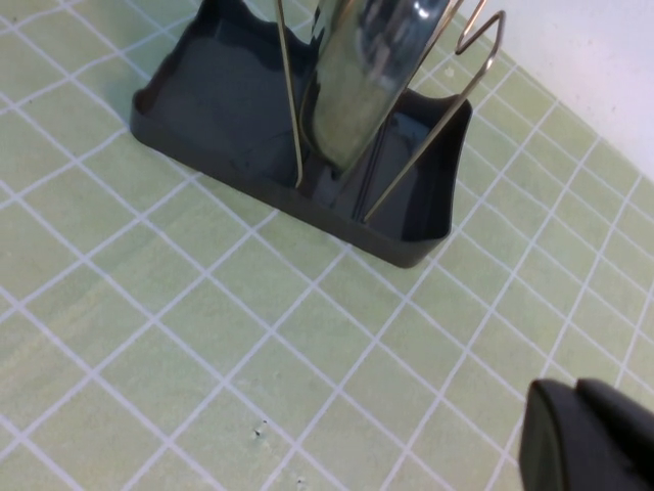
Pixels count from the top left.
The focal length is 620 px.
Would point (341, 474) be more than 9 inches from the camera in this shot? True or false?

True

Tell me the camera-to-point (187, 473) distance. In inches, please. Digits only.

11.4

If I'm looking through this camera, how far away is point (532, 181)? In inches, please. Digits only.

19.2

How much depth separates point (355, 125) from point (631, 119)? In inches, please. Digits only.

9.8

